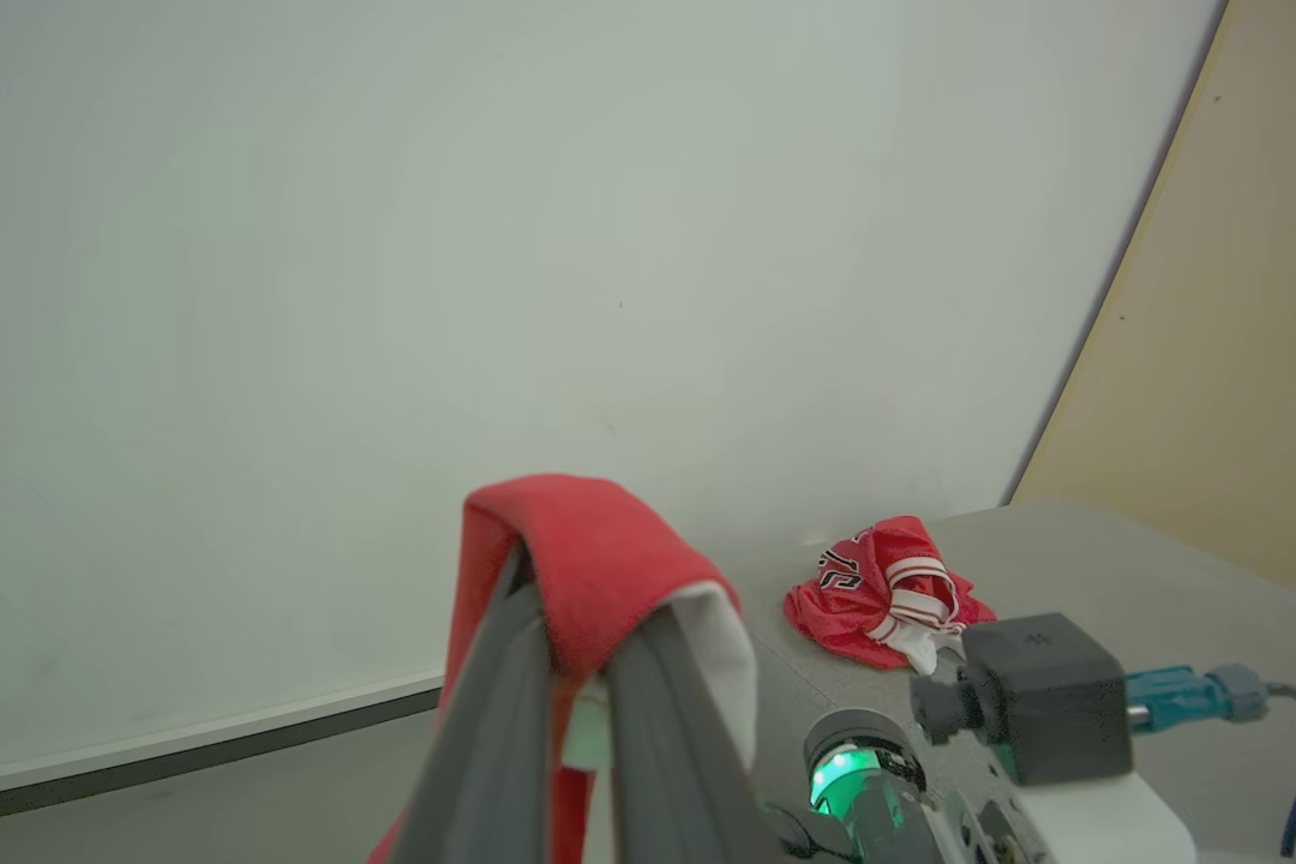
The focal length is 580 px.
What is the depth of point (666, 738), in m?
0.062
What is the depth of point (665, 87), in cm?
65.6
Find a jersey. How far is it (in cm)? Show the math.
Pixel: (879, 592)
Edges: (829, 652), (941, 559)
Span in pixels = sqrt((941 - 829)**2 + (652 - 559)**2) = 146 px
Real span ~ 13.3 cm
Distance = focal length * real span / span in pixels = 580 * 13.3 / 146 = 52.8 cm
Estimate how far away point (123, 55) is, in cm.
43.2
